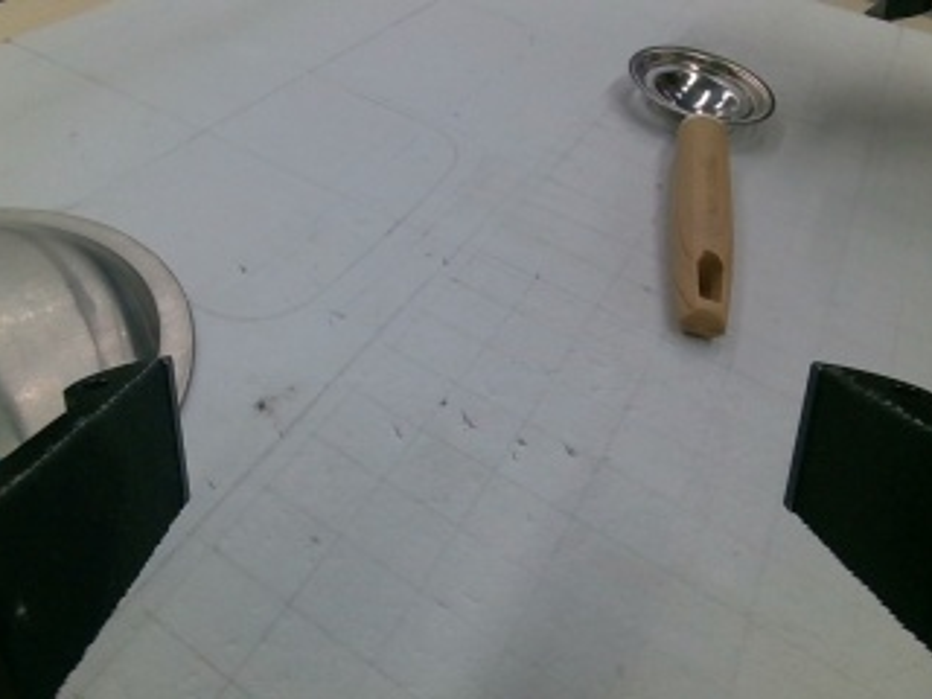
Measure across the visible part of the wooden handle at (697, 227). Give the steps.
Physical span ≈ 2.1 cm
Edge pixels: (674, 227), (732, 227)
Span in pixels = 732 - 674 = 58 px
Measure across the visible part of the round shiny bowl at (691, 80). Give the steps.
Physical span ≈ 7.5 cm
Edge pixels: (631, 72), (772, 97)
Span in pixels = √((772 - 631)² + (97 - 72)²) = 143 px
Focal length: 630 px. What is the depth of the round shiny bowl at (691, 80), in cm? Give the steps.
Distance from the camera = focal length × physical span / span in pixels = 630 × 7.5 / 143 = 33.0 cm
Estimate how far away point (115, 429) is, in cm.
8.0
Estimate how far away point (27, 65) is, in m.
0.297
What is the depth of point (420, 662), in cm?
14.1
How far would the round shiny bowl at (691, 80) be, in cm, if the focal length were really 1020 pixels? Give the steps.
Distance from the camera = focal length × physical span / span in pixels = 1020 × 7.5 / 143 = 53.5 cm
